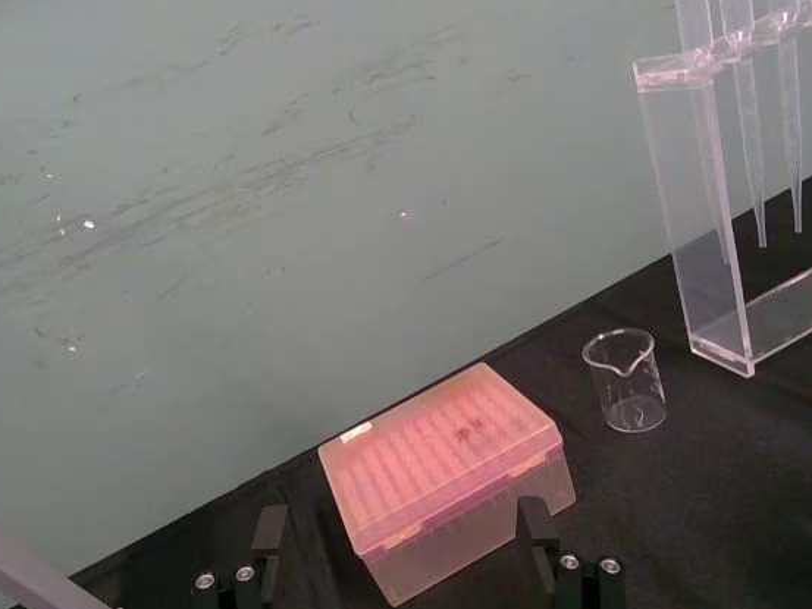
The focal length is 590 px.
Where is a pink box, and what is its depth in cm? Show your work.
Position in the image: (438, 464)
Endpoints: (347, 533), (549, 417)
Apparent size = √((549 - 347)² + (533 - 417)²) = 233 px
True size ≈ 11.6 cm
Depth = focal length × true size / apparent size = 590 × 11.6 / 233 = 29.4 cm
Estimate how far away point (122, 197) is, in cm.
57.3
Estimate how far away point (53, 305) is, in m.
0.583
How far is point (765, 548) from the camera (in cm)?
24.5
